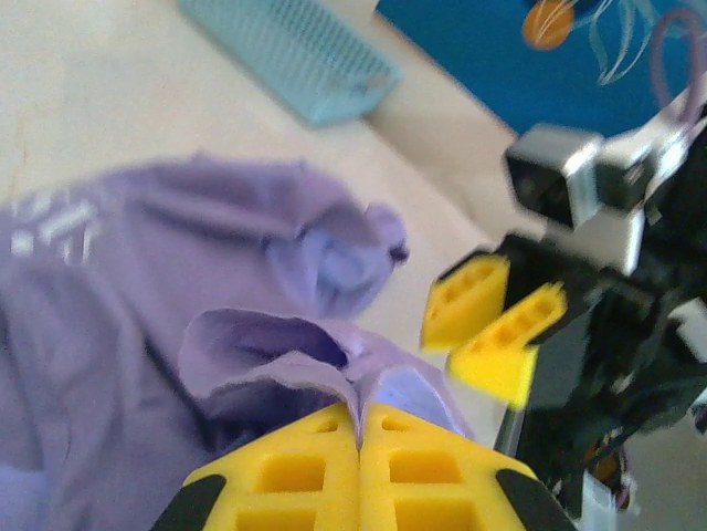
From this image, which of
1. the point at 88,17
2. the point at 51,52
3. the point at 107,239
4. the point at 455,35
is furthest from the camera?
the point at 455,35

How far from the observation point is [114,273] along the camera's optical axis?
24.9 cm

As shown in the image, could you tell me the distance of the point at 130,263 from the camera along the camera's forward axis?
0.257 metres

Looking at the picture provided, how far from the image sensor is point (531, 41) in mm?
600

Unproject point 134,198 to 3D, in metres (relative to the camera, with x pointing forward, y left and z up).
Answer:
(0.295, 0.150, 0.045)

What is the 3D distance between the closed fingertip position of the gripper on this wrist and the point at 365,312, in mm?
316

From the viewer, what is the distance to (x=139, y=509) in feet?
0.682

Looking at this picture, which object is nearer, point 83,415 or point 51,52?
point 83,415

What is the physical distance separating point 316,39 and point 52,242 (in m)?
0.617

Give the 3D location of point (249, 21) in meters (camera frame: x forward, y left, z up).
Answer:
(0.561, 0.137, 0.316)

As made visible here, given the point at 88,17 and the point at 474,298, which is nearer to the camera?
the point at 474,298

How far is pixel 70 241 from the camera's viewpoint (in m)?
0.255

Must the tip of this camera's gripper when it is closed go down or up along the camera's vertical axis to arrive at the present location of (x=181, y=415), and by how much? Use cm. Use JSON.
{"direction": "down", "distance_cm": 4.7}

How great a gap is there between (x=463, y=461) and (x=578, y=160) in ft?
0.542

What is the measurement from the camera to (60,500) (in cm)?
19.9

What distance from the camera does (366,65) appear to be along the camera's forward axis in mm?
710

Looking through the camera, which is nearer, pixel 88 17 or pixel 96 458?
pixel 96 458

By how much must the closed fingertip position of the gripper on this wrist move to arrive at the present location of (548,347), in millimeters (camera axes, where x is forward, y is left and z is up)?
(98, -84, -2)

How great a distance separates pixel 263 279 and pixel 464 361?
0.159 m

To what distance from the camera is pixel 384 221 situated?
0.420m

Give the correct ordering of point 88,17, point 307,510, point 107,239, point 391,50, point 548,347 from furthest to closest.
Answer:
point 391,50 → point 88,17 → point 107,239 → point 548,347 → point 307,510

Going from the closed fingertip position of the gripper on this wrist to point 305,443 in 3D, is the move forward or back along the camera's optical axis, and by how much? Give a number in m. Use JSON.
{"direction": "back", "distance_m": 0.020}

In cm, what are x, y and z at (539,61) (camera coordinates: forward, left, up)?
(60.5, -26.0, 28.5)

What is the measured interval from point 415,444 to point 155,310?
215mm

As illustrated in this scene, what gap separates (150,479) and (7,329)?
4.14 inches

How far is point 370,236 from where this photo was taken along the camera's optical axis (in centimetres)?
34.1

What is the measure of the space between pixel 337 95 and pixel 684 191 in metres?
0.434
